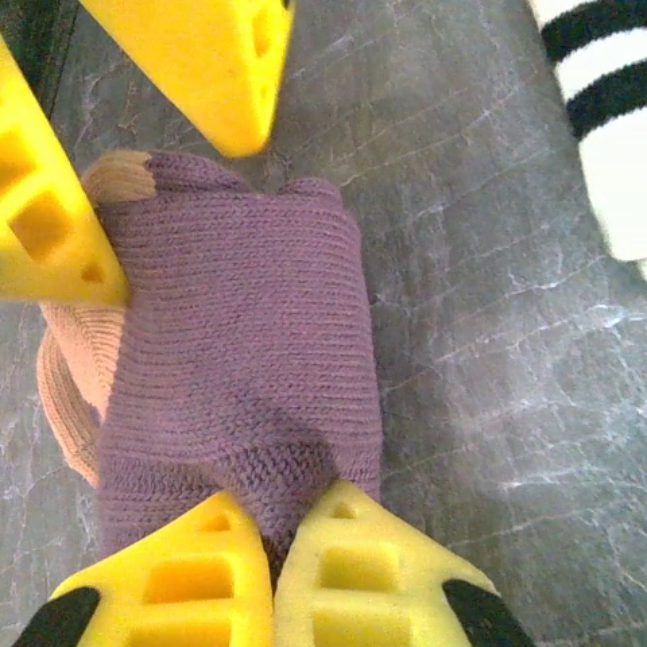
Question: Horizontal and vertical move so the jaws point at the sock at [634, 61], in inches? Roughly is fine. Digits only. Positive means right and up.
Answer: [2, 3]

